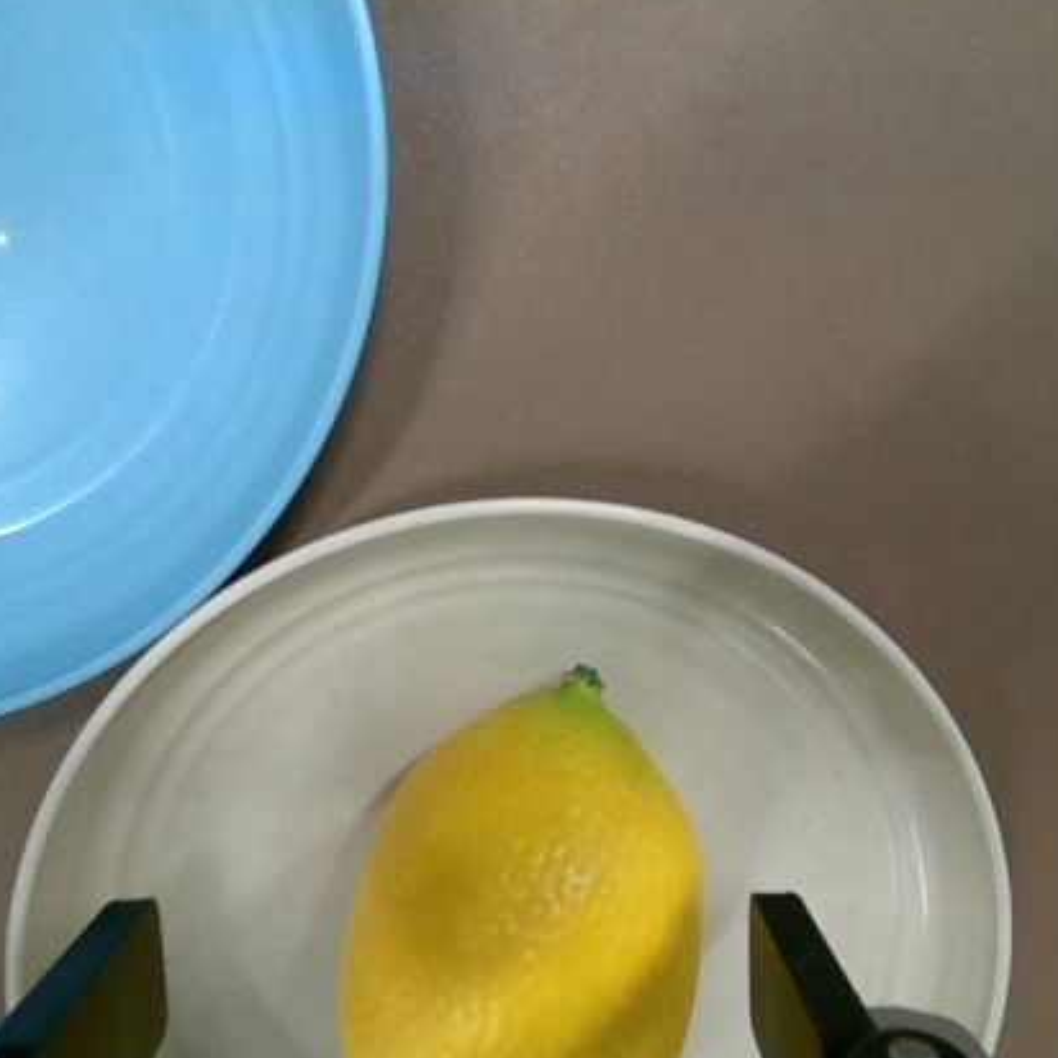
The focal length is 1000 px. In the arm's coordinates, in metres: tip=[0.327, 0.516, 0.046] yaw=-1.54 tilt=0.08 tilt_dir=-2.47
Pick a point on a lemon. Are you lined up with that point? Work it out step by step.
Lemon: at (525, 933)
Going straight down, the gripper lands at: (459, 910)
Offset right in the image ≈ 0.010 m
Offset up in the image ≈ 0.003 m
Image right, in the arm's axes = (cos(yaw), sin(yaw)) = (cos(-1.54), sin(-1.54)) = (0.031, -1.000)
Image up, in the arm's axes = (-sin(yaw), cos(yaw)) = (1.000, 0.031)
Move = offset right · image right + offset up · image up = 0.010 · (0.031, -1.000) + 0.003 · (1.000, 0.031) = (0.003, -0.010) m
Goal = tip + move = (0.327, 0.516) + (0.003, -0.010) = (0.330, 0.506) m
Length of the move = √(0.003² + (-0.010)²) = 0.010 m
Lined up (within 0.02 m)? 0.010 < 0.02, so yes
